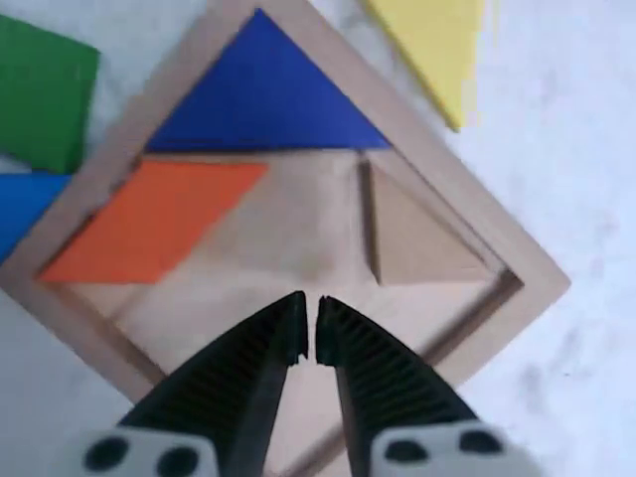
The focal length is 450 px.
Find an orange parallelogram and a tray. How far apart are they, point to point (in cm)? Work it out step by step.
Orange parallelogram: at (153, 219), depth: about 13.0 cm
Tray: at (465, 198), depth: about 12.6 cm
Offset across the image: about 8.8 cm
Depth offset = 13.0 - 12.6 = 0.4 cm
Straight-line distance = sqrt(offset across the image^2 + depth offset^2) = sqrt(8.8^2 + 0.4^2) = 8.8 cm
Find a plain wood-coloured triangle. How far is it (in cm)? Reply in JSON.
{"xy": [416, 239], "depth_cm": 13.1}
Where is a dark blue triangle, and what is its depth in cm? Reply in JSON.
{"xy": [263, 98], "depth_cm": 12.1}
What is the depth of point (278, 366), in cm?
10.6
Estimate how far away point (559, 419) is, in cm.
14.8
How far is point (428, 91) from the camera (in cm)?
12.4
